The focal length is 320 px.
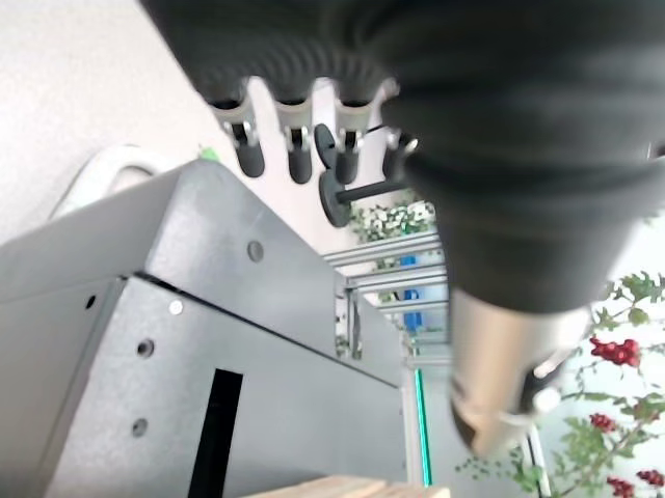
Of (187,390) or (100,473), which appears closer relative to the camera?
(100,473)

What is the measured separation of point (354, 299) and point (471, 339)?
20.43 inches

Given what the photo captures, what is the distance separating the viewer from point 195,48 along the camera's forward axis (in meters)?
0.078

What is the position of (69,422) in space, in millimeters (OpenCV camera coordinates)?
(-151, 87, 181)

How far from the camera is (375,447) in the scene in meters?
0.535

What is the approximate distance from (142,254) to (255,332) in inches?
5.14

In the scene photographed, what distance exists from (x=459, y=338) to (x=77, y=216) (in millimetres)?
427

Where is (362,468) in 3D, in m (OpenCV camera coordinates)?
(0.033, 0.296, 0.479)

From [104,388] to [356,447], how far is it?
1.244ft

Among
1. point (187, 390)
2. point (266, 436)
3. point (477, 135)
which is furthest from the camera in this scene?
point (266, 436)

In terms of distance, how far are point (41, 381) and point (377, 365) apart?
50.2 centimetres

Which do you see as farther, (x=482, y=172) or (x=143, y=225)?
(x=143, y=225)

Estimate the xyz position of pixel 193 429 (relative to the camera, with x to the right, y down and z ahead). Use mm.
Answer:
(-109, 122, 245)

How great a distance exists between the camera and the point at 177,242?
0.863 ft

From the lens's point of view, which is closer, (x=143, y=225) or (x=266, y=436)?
(x=143, y=225)

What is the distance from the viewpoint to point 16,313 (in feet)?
0.953

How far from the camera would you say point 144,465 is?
0.209 metres

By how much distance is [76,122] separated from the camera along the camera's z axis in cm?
65.9

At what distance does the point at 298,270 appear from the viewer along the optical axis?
43.1 cm

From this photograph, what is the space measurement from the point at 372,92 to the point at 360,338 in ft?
1.645

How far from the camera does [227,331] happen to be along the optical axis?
29.5 centimetres

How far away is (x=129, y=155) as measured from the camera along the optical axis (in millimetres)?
714

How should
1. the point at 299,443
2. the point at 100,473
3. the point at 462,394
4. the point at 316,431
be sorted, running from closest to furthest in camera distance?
the point at 462,394, the point at 100,473, the point at 299,443, the point at 316,431
